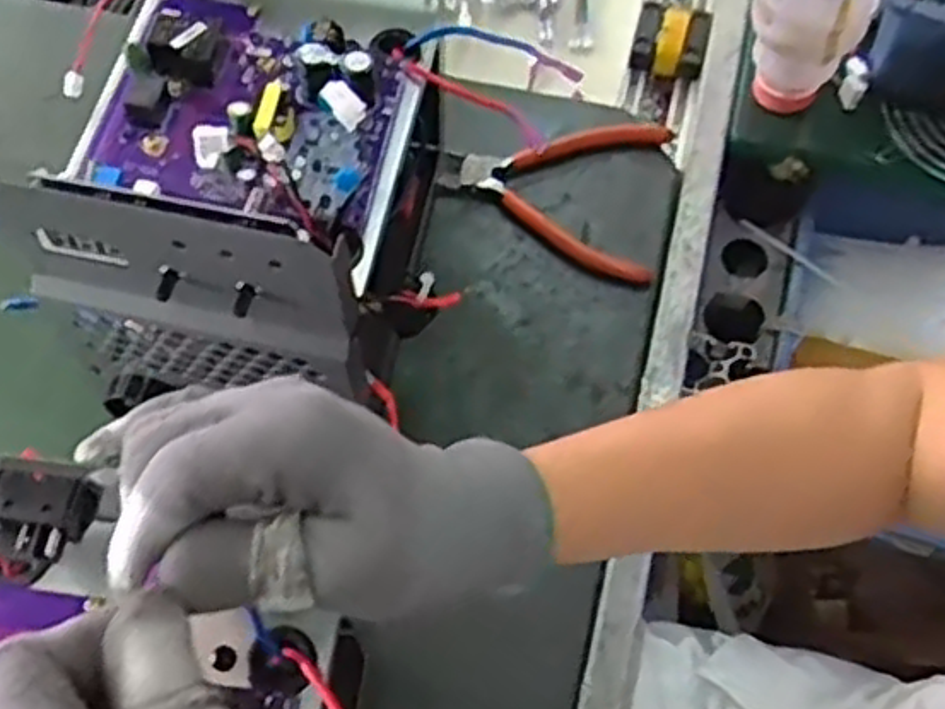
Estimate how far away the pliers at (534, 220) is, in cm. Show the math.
Edges: (448, 155), (653, 281)
True size across the line of sight ≈ 14.5 cm
Apparent size = √((653 - 448)² + (281 - 155)²) = 241 px
Focal length ≈ 1020 px
Depth = focal length · true size / apparent size = 1020 · 14.5 / 241 = 61.4 cm
